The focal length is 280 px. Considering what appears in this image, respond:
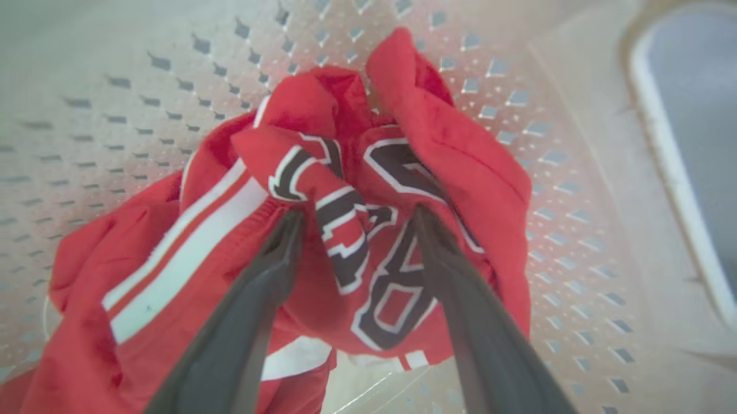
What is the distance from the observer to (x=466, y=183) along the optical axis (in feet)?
0.329

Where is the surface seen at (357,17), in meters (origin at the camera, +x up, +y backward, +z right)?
(0.064, -0.098, -0.003)

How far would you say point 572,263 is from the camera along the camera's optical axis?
13.5 centimetres

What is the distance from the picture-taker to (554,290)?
0.496 ft

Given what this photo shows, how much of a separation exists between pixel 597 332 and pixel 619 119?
0.103 meters

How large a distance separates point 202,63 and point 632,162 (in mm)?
146

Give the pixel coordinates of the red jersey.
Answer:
[397, 172]

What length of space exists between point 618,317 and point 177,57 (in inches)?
7.70

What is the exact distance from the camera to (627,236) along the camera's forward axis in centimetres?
10.5

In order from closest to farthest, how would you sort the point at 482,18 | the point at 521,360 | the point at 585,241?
the point at 521,360, the point at 482,18, the point at 585,241

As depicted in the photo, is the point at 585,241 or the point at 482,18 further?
the point at 585,241

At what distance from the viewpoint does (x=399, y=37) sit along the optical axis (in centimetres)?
10.8

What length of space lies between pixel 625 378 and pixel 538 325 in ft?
0.160

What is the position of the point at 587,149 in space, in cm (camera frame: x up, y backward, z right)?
(1.9, -10.2, 8.1)

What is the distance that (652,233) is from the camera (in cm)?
9.6

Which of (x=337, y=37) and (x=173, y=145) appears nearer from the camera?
(x=337, y=37)

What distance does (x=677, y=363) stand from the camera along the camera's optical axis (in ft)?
0.327

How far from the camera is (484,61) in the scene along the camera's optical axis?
0.362 ft
